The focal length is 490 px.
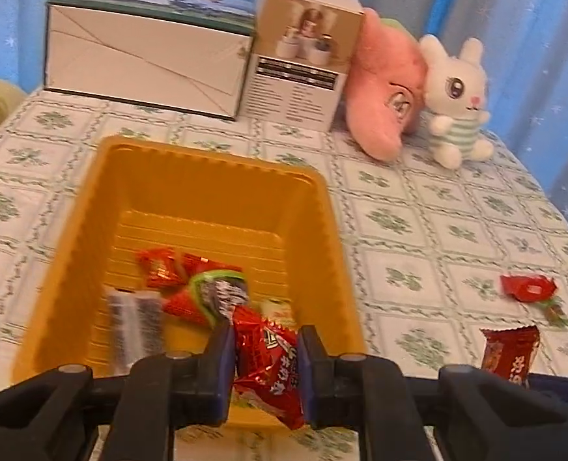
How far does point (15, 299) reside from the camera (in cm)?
33.4

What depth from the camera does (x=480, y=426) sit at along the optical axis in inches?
2.84

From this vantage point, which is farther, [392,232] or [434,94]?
[434,94]

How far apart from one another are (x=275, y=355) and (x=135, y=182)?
13.52 inches

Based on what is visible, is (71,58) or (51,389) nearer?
(51,389)

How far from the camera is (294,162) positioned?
59.6 centimetres

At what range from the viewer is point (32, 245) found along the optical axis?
1.250 feet

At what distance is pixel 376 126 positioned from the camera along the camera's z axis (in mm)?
635

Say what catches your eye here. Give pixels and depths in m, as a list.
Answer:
- red snack packet (271,368): 0.133 m
- orange basket (314,222): 0.430 m

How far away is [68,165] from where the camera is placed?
0.48 meters

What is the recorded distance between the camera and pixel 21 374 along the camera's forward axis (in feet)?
0.76

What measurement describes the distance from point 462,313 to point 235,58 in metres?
0.41

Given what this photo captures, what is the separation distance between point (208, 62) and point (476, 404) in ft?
1.89

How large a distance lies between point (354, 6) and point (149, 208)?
14.95 inches

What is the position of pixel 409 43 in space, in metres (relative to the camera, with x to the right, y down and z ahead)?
(0.183, -0.268, 0.650)

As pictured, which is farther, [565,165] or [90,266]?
[565,165]

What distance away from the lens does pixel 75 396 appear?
0.08 meters

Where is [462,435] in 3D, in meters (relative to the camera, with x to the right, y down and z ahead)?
(0.032, 0.037, 0.078)
